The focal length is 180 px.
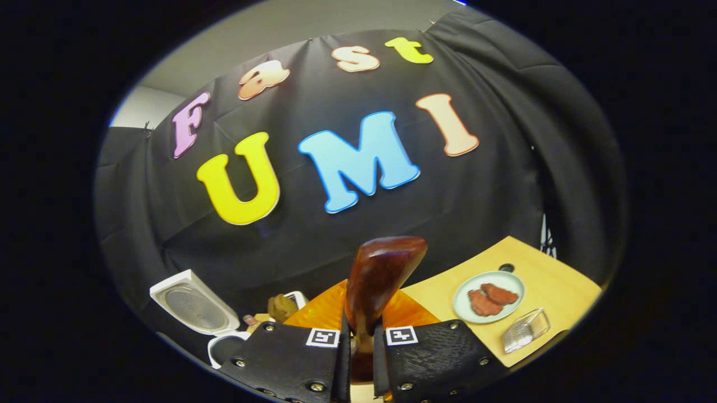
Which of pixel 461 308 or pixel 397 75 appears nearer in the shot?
pixel 461 308

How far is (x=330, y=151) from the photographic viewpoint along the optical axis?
1.786 ft

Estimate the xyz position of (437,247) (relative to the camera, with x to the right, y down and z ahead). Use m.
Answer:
(0.286, 0.175, 0.605)

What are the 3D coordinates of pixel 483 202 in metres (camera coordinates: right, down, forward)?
(0.482, -0.013, 0.589)

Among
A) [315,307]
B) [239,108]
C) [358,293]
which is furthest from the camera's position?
[239,108]

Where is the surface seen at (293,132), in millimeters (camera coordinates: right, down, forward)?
(-220, -273, 521)

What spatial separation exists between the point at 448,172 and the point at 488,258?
376 mm

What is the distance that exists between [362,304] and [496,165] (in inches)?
31.09

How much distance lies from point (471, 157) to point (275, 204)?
732mm

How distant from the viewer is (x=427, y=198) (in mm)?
587

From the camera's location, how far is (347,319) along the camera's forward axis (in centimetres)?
8.2

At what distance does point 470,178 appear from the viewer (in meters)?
0.582

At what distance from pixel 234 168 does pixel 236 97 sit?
0.372 meters

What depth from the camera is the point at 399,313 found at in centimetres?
8.7

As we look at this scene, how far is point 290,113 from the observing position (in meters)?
0.511

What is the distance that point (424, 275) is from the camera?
0.615m

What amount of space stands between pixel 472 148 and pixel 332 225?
0.621 meters

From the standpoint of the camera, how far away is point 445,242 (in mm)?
604

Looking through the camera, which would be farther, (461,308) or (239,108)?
(239,108)

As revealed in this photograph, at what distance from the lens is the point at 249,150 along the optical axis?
0.498 m

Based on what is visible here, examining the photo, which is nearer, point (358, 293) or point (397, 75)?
point (358, 293)

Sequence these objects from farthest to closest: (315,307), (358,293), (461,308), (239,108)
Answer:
(239,108)
(461,308)
(315,307)
(358,293)

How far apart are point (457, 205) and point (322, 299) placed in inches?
24.47
